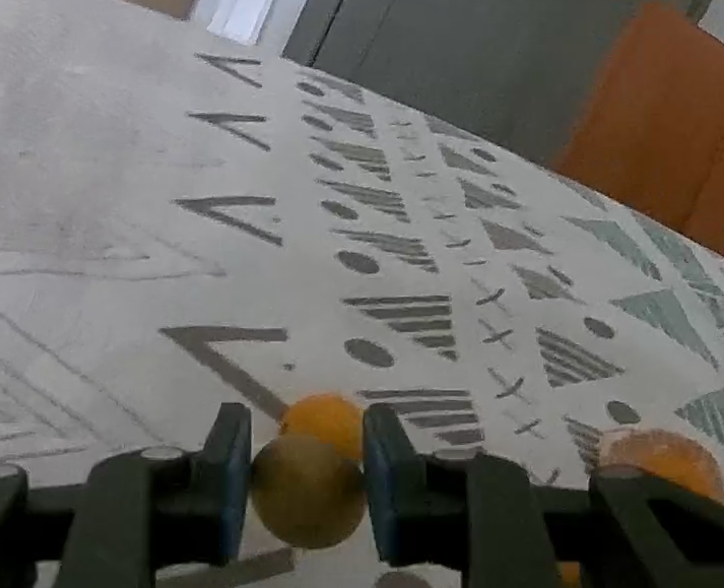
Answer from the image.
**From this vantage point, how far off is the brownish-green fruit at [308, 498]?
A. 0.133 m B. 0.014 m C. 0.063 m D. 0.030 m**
A

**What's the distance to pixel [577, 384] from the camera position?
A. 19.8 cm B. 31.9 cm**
B

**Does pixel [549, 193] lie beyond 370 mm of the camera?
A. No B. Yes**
B

